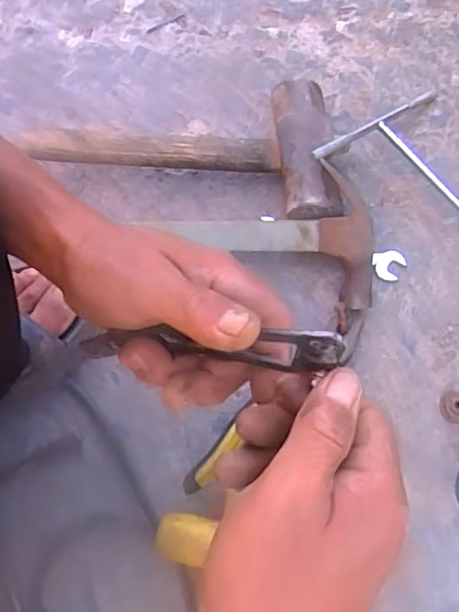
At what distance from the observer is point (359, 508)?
219 millimetres

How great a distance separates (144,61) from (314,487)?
0.547 m

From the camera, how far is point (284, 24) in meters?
0.612

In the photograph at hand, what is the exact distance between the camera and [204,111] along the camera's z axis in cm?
58.7

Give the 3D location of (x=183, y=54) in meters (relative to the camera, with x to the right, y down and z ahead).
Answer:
(-0.052, -0.284, 0.621)

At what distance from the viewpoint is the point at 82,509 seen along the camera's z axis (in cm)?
48.9

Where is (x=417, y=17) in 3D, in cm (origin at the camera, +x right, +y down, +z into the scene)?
(21.0, -32.3, 59.2)

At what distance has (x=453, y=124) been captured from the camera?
550mm

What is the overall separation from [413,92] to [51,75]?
1.309ft

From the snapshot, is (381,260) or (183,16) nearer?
(381,260)

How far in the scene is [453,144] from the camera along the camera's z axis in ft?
1.780

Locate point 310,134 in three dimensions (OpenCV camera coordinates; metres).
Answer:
(0.074, -0.156, 0.498)

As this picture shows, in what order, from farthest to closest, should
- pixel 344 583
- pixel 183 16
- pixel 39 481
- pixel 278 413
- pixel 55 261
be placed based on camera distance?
pixel 183 16, pixel 39 481, pixel 55 261, pixel 278 413, pixel 344 583

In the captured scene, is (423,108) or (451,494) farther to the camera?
(423,108)

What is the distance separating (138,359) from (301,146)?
0.273 meters

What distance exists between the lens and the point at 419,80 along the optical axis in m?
0.567

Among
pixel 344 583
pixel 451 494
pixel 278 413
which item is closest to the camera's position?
pixel 344 583

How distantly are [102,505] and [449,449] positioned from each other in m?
0.287

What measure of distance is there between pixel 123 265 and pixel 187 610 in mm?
316

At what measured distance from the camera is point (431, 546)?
17.56 inches

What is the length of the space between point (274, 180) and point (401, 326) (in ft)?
0.614

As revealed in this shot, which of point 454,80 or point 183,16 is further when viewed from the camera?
point 183,16

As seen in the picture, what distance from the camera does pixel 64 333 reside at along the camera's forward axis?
0.506 metres
